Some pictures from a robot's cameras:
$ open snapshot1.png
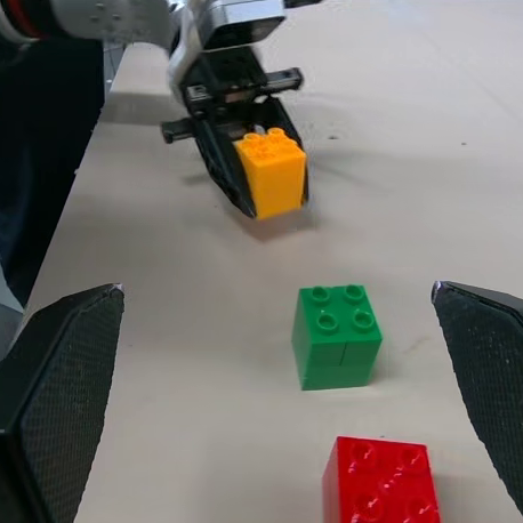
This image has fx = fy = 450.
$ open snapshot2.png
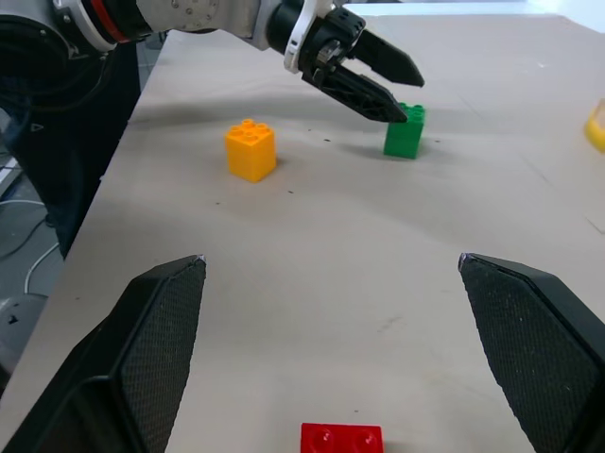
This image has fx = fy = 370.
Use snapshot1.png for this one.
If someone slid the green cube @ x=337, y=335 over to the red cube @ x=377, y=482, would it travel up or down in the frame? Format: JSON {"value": "down"}
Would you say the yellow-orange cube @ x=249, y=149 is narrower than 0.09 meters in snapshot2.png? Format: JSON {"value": true}
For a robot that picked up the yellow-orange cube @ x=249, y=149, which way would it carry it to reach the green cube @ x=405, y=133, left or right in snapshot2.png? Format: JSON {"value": "right"}
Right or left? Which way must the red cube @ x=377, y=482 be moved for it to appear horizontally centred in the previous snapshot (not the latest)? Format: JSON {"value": "left"}
